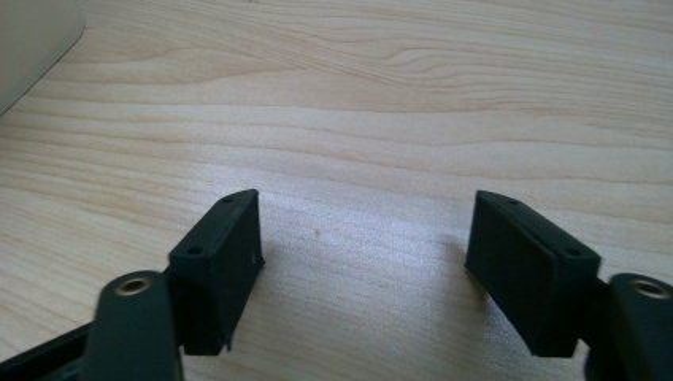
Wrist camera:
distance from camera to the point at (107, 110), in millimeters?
Roughly 137 mm.
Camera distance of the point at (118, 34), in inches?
Its depth is about 6.4 in.
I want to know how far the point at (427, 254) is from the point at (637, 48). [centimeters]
It's about 14.7 cm.
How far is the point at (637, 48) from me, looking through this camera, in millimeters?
157 mm, roughly.
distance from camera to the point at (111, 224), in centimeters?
That's 11.2 cm.
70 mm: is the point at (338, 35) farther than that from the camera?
yes
